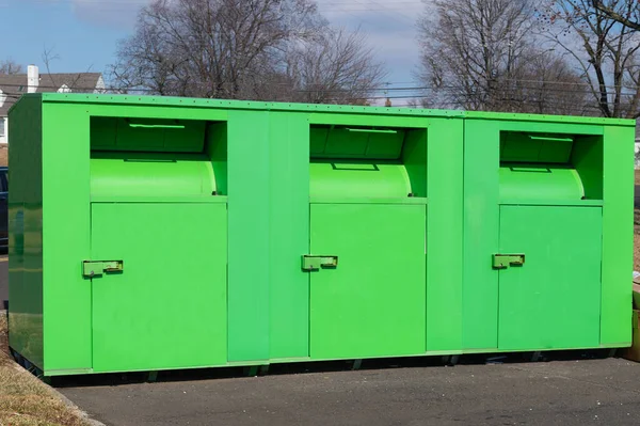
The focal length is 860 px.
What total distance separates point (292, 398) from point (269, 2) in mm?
31339

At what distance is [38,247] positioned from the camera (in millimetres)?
6211

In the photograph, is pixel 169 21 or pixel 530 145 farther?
pixel 169 21

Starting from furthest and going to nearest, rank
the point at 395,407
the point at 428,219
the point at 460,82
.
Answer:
the point at 460,82, the point at 428,219, the point at 395,407

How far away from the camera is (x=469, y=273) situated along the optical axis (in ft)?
24.0

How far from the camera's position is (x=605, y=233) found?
25.5ft

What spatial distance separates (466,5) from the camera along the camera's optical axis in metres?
35.3

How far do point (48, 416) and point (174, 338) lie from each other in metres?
1.47

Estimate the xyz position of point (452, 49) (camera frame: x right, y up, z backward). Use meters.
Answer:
(5.47, 6.72, -35.22)

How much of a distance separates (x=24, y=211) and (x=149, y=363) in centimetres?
161

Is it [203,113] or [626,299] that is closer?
[203,113]

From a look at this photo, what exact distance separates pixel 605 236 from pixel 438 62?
28.7 metres

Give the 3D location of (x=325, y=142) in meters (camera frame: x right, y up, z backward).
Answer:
(0.05, 0.59, -7.21)

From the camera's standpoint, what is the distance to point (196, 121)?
672cm

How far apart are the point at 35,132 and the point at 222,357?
2.19m

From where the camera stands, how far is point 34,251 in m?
6.38

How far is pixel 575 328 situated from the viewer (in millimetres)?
7684

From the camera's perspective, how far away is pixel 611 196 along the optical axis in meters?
7.79

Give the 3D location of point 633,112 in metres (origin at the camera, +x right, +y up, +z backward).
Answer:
(8.32, 2.66, -22.72)

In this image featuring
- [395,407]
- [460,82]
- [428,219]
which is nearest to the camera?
[395,407]

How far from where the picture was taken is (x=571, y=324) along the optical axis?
25.1 ft

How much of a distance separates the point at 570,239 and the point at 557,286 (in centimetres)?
44

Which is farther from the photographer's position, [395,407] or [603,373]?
[603,373]
